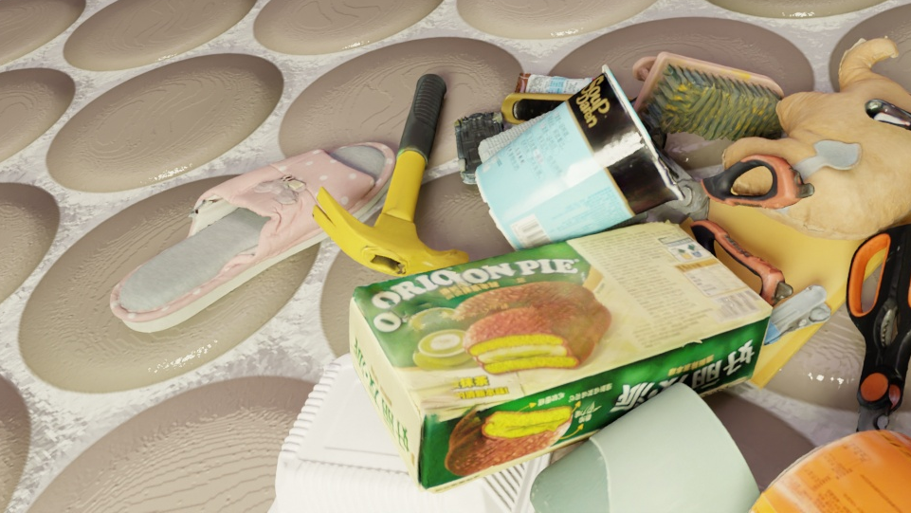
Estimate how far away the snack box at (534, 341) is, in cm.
53.5
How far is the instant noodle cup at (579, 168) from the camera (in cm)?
61.4
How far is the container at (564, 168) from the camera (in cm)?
71.5
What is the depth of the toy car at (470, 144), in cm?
81.0
